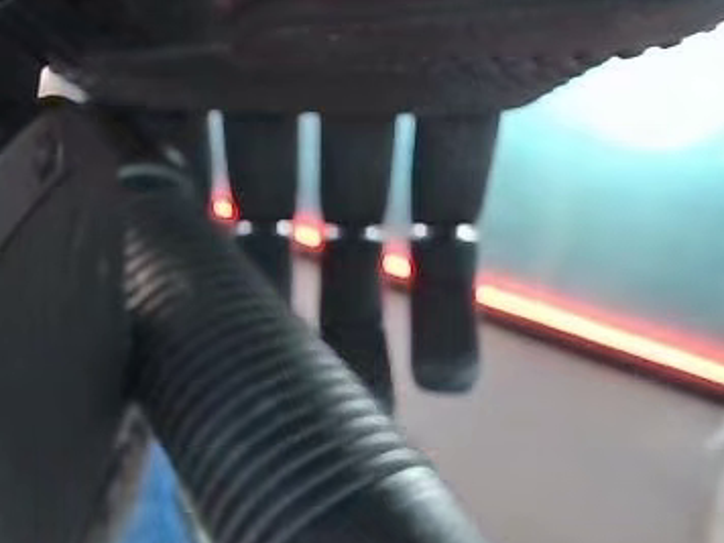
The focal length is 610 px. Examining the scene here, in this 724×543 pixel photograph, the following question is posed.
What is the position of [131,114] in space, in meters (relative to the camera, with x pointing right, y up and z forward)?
(-0.037, 0.025, 0.096)

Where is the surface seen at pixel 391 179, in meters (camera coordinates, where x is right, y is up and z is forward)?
(0.006, 0.019, 0.135)

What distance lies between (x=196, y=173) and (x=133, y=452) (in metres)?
0.050

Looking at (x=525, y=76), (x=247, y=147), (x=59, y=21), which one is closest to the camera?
(x=59, y=21)

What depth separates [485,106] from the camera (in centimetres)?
9.3

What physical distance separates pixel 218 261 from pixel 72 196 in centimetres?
2.5

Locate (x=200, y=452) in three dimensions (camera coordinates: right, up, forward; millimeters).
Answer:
(-19, -21, 69)

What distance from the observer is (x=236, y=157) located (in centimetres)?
11.9

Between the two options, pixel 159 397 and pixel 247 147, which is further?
pixel 247 147

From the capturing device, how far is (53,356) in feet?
0.210

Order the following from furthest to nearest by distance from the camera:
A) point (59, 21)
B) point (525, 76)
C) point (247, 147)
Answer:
point (247, 147) → point (525, 76) → point (59, 21)

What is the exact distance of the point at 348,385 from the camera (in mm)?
75

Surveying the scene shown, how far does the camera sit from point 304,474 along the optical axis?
0.213 ft

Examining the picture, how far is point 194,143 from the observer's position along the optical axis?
10.7 centimetres

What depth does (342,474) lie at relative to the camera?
65mm

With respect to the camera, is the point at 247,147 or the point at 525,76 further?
the point at 247,147

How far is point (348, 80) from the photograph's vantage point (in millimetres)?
76

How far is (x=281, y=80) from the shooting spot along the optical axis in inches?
2.89

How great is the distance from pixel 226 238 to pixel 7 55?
39 mm

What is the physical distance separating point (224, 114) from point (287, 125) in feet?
0.042

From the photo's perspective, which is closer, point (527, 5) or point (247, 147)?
point (527, 5)

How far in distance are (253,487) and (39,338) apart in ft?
0.093

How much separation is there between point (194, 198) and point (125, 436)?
3.8cm
